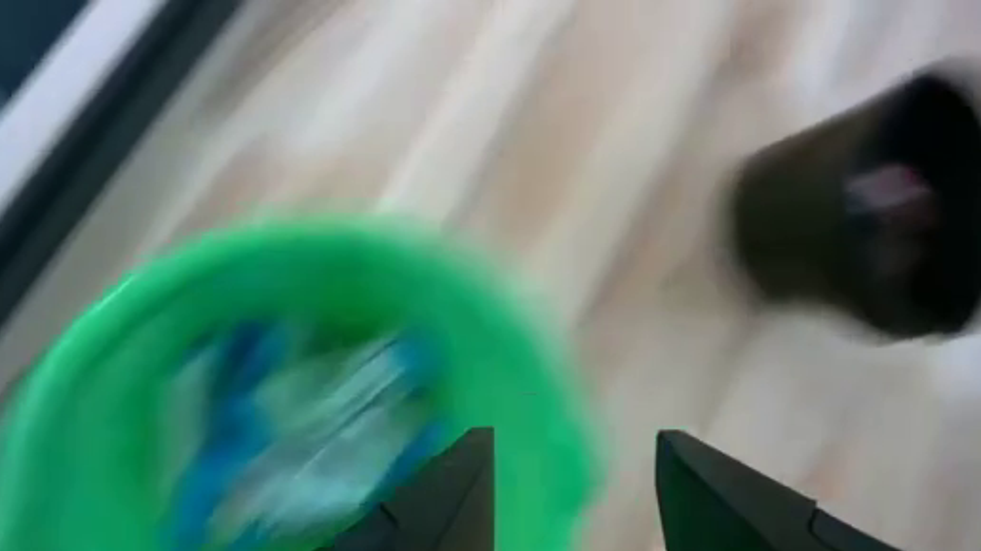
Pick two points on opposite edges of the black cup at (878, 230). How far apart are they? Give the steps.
Physical size ≈ 12.6 cm
Opposite edges: (827, 121), (926, 332)
Size in pixels = sqrt((926 - 827)^2 + (332 - 121)^2) = 233 px
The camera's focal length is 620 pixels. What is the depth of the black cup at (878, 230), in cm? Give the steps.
Depth = focal length * physical size / size in pixels = 620 * 12.6 / 233 = 33.5 cm
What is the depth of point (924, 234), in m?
0.38
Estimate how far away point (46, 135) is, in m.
0.24
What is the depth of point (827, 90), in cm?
43.3
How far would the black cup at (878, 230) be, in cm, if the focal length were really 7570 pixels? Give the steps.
Depth = focal length * physical size / size in pixels = 7570 * 12.6 / 233 = 409.4 cm
